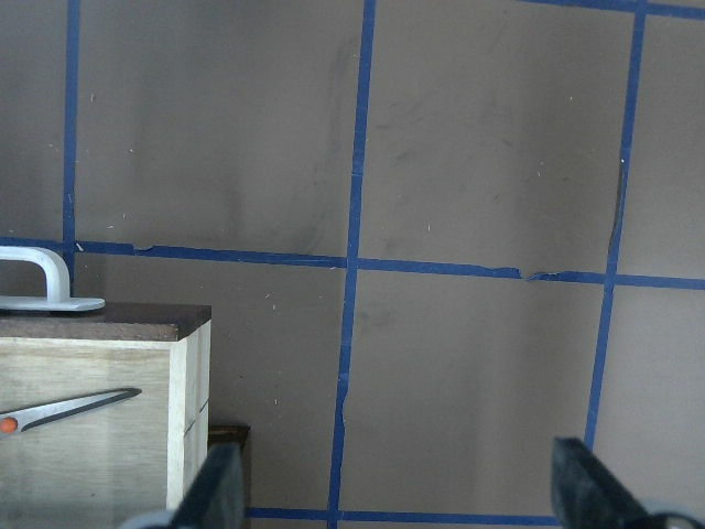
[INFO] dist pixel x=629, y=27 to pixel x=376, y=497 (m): 0.478
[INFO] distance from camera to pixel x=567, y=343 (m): 0.472
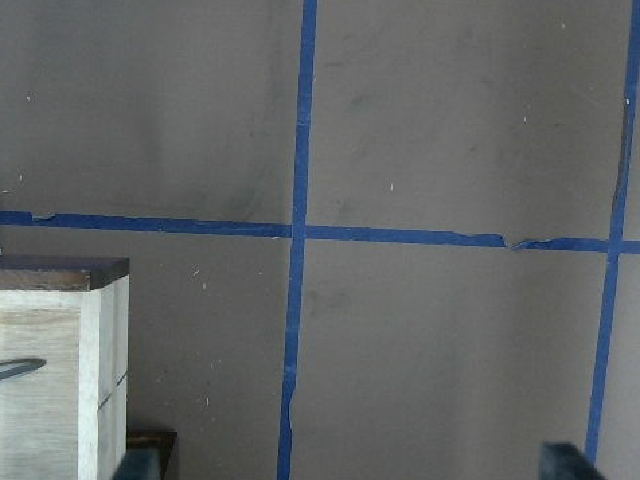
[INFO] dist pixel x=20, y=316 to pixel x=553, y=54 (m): 0.389
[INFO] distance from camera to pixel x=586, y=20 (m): 0.450
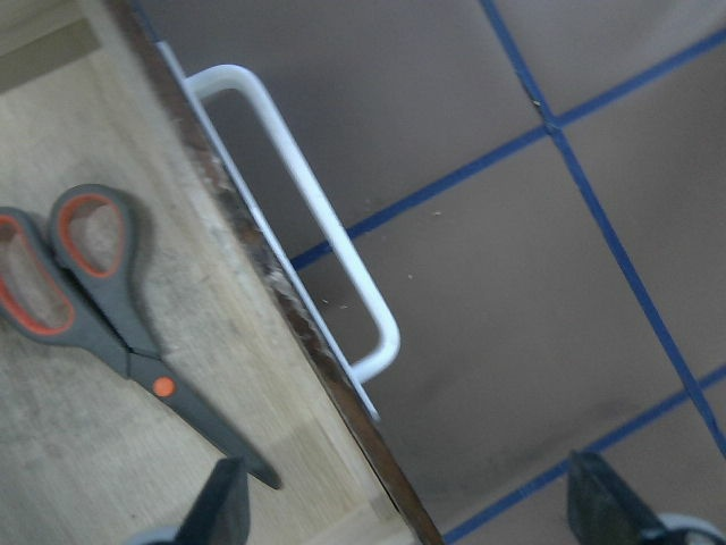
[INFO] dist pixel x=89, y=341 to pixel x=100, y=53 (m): 0.148
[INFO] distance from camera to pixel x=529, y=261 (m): 0.408
